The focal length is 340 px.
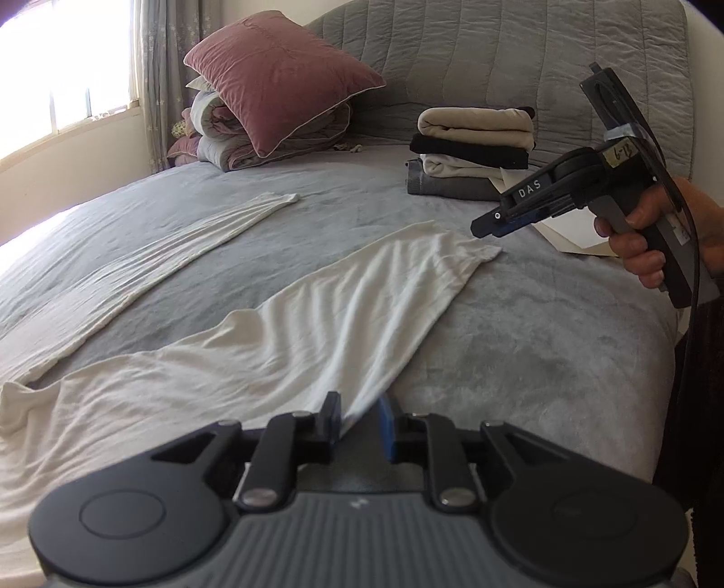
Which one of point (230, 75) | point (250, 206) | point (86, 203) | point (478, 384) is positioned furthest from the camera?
point (86, 203)

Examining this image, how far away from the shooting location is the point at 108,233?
0.511 m

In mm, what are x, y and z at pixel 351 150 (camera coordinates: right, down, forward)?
(-23, -503, 922)

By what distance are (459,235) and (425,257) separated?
80mm

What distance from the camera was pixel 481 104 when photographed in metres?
0.708

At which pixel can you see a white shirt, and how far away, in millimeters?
[281,335], 223 millimeters

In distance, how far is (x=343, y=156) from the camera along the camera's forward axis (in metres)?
0.863

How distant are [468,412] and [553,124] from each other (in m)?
0.782

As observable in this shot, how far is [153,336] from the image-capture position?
231mm

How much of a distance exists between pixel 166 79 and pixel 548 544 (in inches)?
103.58

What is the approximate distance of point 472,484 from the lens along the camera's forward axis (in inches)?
2.55

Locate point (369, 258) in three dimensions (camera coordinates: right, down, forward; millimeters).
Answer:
(9, -56, 307)

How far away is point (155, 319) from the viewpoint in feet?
0.821

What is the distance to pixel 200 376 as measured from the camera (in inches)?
7.49

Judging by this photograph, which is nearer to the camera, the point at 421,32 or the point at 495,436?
the point at 495,436

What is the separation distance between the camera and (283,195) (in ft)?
1.750

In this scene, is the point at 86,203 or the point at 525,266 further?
the point at 86,203

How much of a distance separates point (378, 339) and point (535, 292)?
0.145m
